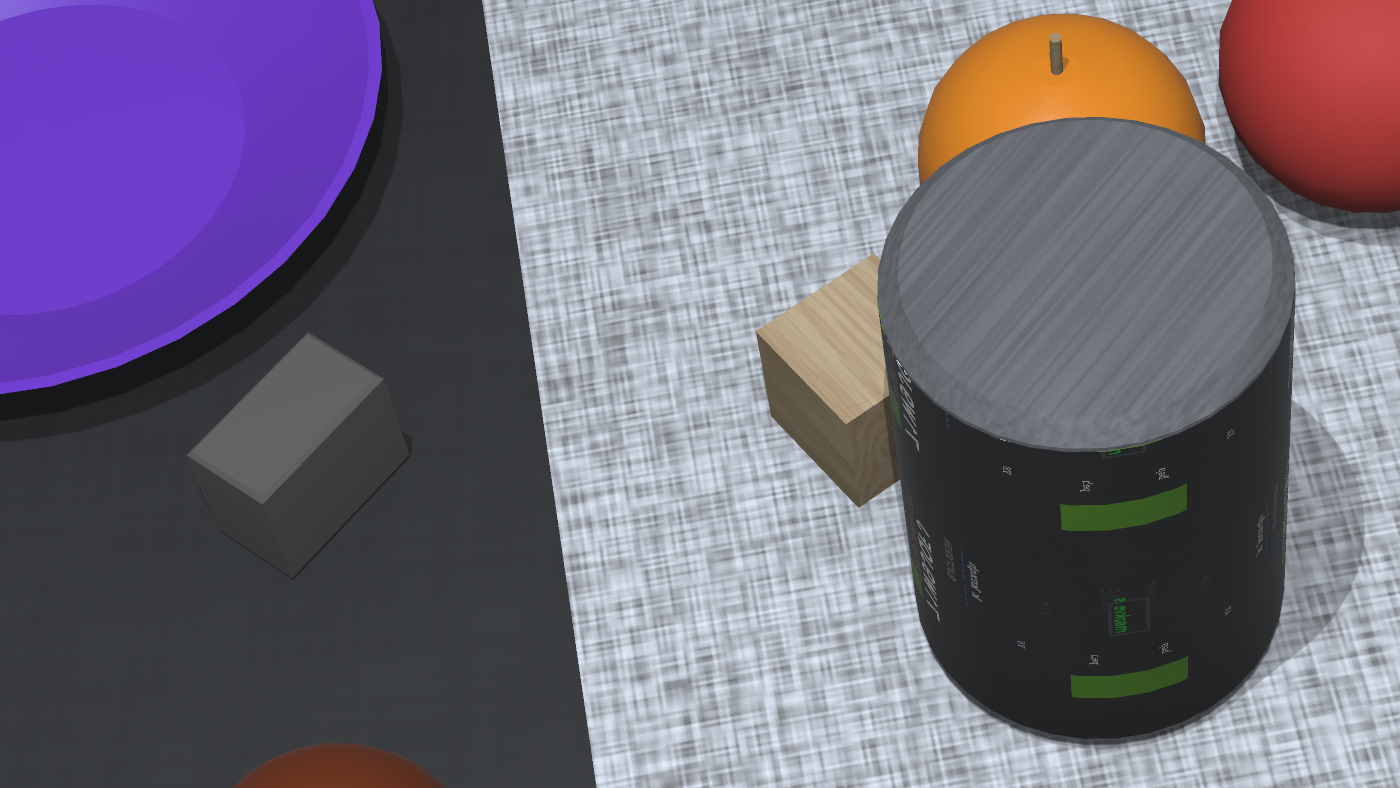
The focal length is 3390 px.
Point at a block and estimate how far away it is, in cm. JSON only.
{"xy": [299, 454], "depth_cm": 69.5}
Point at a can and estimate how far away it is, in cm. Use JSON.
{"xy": [1092, 421], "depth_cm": 58.1}
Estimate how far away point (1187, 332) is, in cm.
58.8
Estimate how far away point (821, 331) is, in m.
0.70
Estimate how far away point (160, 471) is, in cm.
73.5
